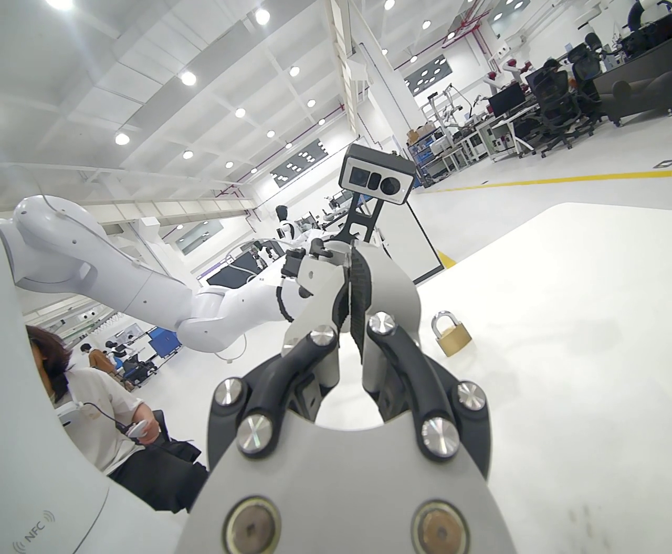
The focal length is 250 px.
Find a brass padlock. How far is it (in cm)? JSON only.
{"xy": [453, 339], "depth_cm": 36.0}
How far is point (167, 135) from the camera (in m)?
4.461
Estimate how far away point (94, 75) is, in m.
2.742
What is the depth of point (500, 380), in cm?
28.0
